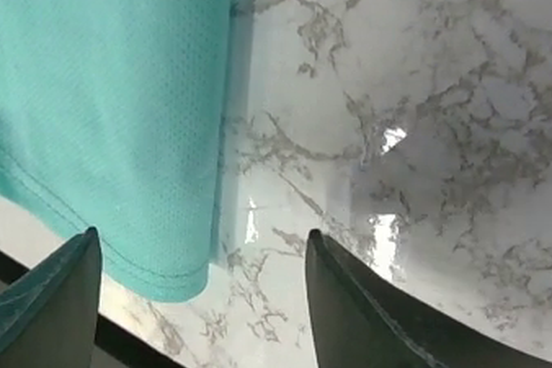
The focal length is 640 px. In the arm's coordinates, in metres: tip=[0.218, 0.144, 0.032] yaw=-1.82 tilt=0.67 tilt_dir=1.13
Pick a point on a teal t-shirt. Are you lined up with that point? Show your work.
Teal t-shirt: pixel (66, 12)
Spot straight below the gripper: (265, 183)
Gap right in the picture ≈ -0.055 m
Gap up in the picture ≈ 0.035 m
Picture right, in the arm's axes = (cos(yaw), sin(yaw)) = (cos(-1.82), sin(-1.82)) = (-0.247, -0.969)
Picture up, in the arm's axes = (-sin(yaw), cos(yaw)) = (0.969, -0.247)
Move = gap right × picture right + gap up × picture up = -0.055 × (-0.247, -0.969) + 0.035 × (0.969, -0.247) = (0.048, 0.045) m
Goal = tip + move = (0.218, 0.144) + (0.048, 0.045) = (0.266, 0.189) m
Length of the move = √(0.048² + 0.045²) = 0.066 m
Lined up (within 0.02 m)? 0.066 ≥ 0.02, so no
